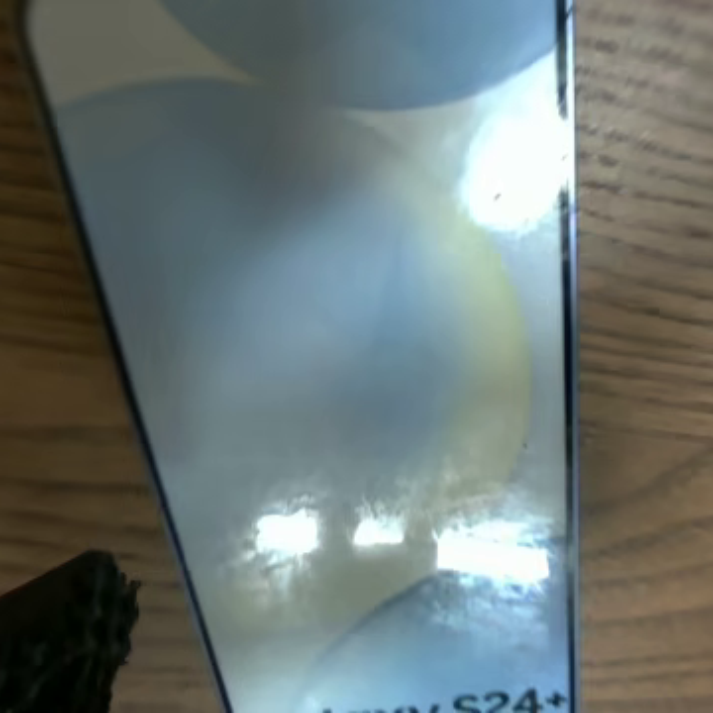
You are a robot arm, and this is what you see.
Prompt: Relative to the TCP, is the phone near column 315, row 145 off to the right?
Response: No

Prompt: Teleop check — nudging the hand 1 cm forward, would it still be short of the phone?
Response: Yes

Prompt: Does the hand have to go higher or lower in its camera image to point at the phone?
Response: up

